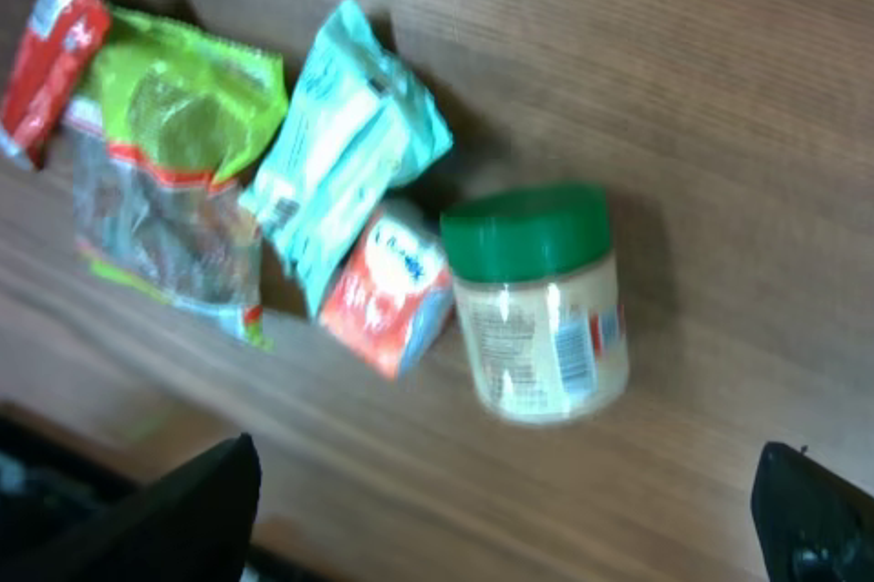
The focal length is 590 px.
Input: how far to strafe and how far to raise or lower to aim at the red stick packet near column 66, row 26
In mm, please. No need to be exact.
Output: 197 millimetres left; 54 millimetres up
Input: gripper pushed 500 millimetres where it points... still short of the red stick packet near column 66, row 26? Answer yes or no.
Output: No
